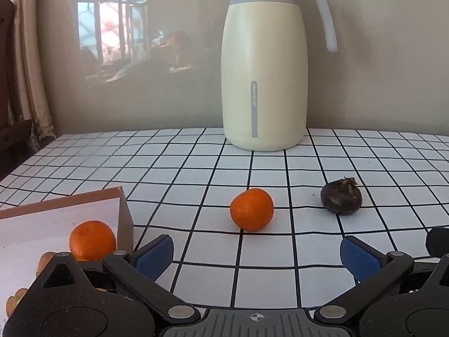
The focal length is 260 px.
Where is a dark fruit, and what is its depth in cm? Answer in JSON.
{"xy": [341, 196], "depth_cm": 24.6}
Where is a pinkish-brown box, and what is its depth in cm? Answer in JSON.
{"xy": [121, 209], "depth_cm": 19.6}
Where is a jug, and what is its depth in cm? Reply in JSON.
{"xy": [265, 61], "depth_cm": 32.1}
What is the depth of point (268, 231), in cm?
23.8
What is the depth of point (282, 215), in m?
0.259
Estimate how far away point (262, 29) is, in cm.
30.3
